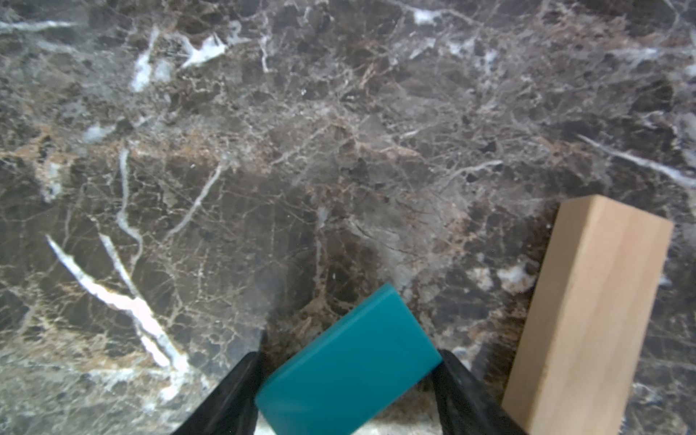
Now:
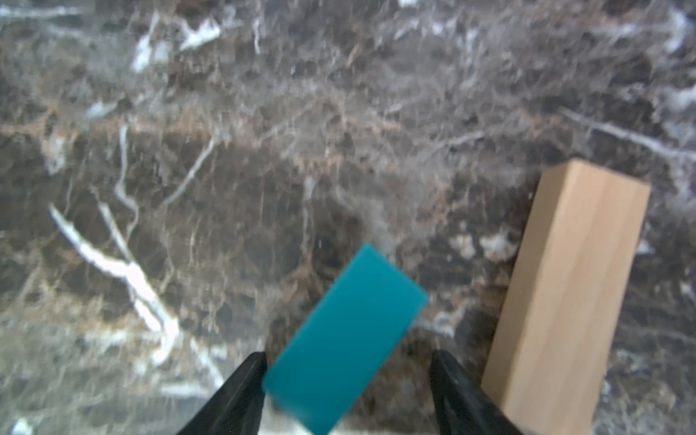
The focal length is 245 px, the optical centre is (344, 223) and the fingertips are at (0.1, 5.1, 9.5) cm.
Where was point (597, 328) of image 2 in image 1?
[618, 369]
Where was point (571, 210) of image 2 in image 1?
[593, 248]
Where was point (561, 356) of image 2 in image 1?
[583, 397]
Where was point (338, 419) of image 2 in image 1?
out of view
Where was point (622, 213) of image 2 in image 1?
[645, 251]
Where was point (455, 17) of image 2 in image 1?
[473, 36]
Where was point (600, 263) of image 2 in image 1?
[623, 302]
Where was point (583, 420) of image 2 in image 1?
out of view
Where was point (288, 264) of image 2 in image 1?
[300, 297]
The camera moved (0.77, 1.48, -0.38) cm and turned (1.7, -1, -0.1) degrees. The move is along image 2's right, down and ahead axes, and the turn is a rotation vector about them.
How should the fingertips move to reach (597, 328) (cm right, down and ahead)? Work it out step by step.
In image 1: (618, 369)
Lens distortion: small
Without the rotation = (618, 369) rotated by (-1.7, 1, 0.1) degrees = (633, 383)
Disparity in y = 383 − 328 = 55 px
Pixels from centre = 383 − 223 = 160 px
Depth = (focal length × move down − pixels from centre × move ahead) / disparity = (245 × 1.48 − 160 × (-0.38)) / 55 = (362.6 − (-60.8)) / 55 = 423.4 / 55 = 7.7 cm
Right of the camera ≈ 8.0 cm
Down from the camera ≈ 3.1 cm
From the fingertips = (right, down, depth) − fingertips = (8.0, 3.1, 7.7) − (0.1, 5.1, 9.5) = (7.9, -2.0, -1.8) cm
Between the fingers? no
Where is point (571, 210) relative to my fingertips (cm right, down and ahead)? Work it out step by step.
In image 1: (593, 248)
Lens distortion: small
Without the rotation = (593, 248) rotated by (-1.7, 1, 0.1) degrees = (603, 256)
Disparity in y = 256 − 210 = 46 px
Pixels from centre = 256 − 223 = 33 px
Depth = (focal length × move down − pixels from centre × move ahead) / disparity = (245 × 1.48 − 33 × (-0.38)) / 46 = (362.6 − (-12.54)) / 46 = 375.14 / 46 = 8.2 cm
Right of the camera = (x − centre x) × depth / focal length = (571 − 344) × 8.2 / 245 = 7.6 cm
Down from the camera = (y − centre y) × depth / focal length = (210 − 223) × 8.2 / 245 = -0.4 cm
From the fingertips = (right, down, depth) − fingertips = (7.6, -0.4, 8.2) − (0.1, 5.1, 9.5) = (7.5, -5.5, -1.3) cm
Between the fingers? no
